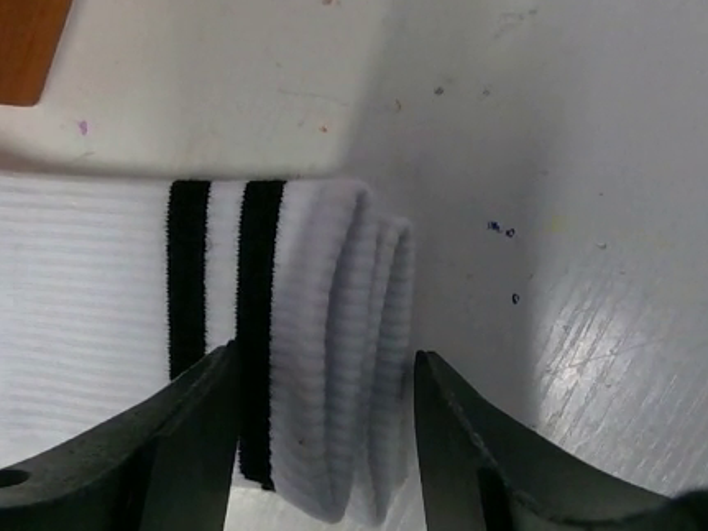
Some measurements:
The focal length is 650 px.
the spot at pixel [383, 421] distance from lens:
15.1cm
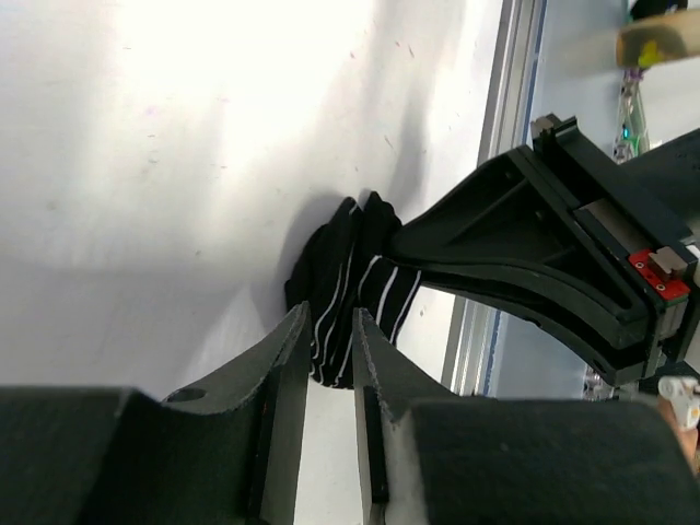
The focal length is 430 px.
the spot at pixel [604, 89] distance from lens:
65.4cm
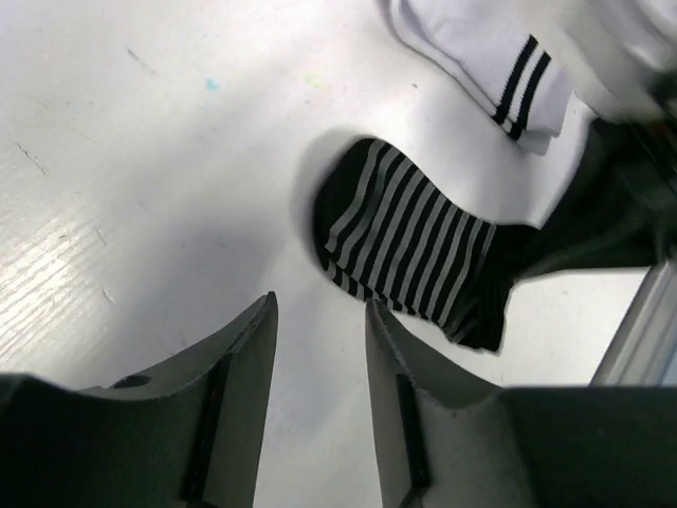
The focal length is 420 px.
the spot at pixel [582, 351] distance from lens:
34.1cm
